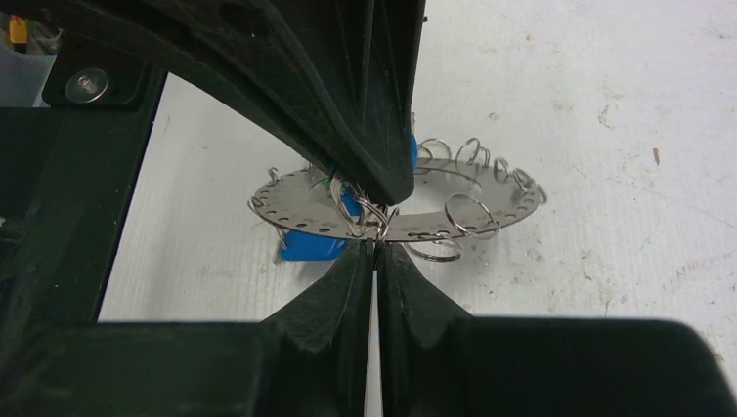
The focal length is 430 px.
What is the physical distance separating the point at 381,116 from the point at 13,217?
0.926 feet

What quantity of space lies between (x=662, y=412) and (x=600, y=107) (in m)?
0.307

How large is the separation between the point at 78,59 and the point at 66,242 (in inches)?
5.67

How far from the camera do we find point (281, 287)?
255 millimetres

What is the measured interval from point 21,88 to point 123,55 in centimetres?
8.0

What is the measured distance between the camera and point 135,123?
0.993 feet

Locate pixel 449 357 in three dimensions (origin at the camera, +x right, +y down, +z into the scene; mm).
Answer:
(8, 15, 42)

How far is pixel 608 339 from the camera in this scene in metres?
0.032

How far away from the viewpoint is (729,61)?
295mm

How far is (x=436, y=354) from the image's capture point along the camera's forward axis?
0.042 m

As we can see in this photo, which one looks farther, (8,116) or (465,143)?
(8,116)

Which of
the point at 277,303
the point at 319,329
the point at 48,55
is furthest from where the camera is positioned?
the point at 48,55

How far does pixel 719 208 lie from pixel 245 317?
0.299 metres

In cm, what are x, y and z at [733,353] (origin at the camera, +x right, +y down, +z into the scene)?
(20.2, 8.0, 22.6)

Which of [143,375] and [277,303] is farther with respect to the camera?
[277,303]

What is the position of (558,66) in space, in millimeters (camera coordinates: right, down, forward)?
(139, -104, 302)

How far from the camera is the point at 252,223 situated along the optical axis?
0.271 meters

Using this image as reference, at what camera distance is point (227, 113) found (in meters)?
0.302

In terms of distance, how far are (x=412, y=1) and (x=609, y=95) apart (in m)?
0.236

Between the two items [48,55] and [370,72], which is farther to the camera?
[48,55]

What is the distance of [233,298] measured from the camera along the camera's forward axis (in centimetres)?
25.4

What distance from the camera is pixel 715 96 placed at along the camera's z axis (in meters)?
0.286

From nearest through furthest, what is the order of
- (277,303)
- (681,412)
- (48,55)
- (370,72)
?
(681,412), (370,72), (277,303), (48,55)
